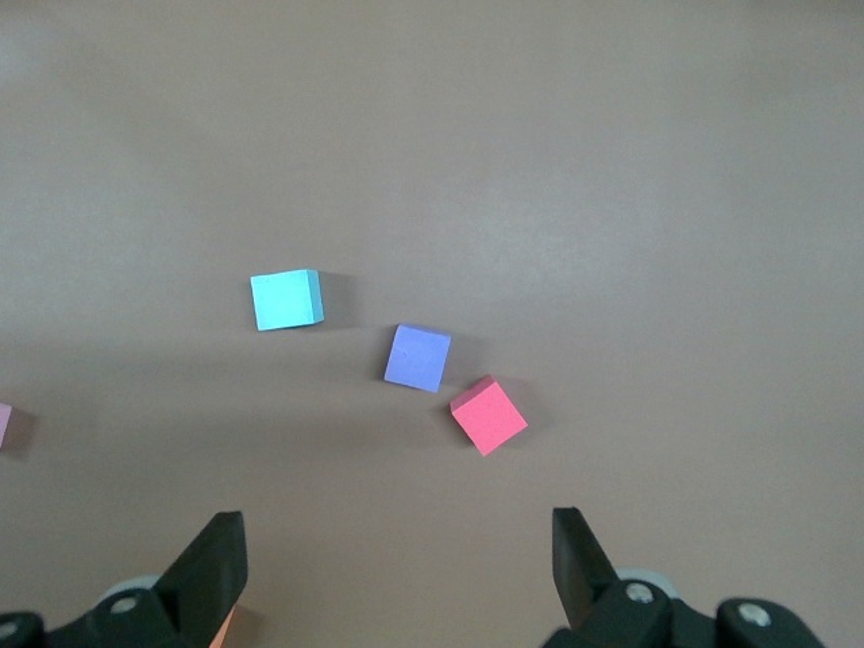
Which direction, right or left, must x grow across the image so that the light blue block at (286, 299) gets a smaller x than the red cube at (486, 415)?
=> Right
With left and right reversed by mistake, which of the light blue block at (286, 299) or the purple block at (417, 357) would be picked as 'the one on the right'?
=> The light blue block
